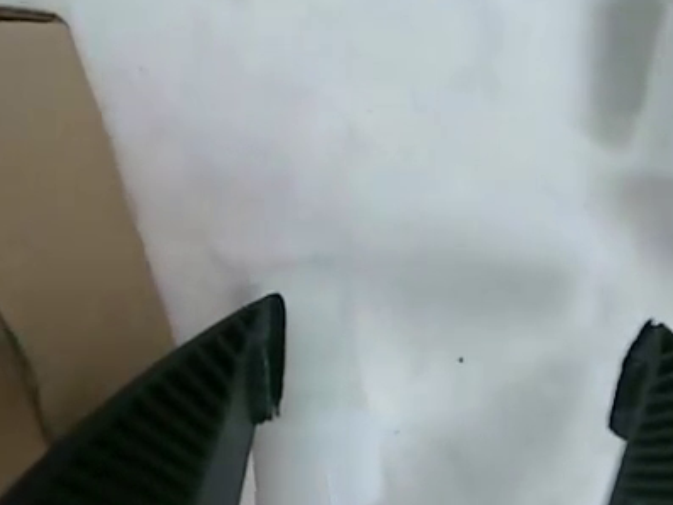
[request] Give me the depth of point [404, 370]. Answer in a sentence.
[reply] The distance from the camera to point [404, 370] is 14.7 cm.
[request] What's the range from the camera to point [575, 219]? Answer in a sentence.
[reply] Seen from the camera, point [575, 219] lies at a depth of 13.6 cm.
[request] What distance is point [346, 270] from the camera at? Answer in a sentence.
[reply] Point [346, 270] has a depth from the camera of 14.3 cm.
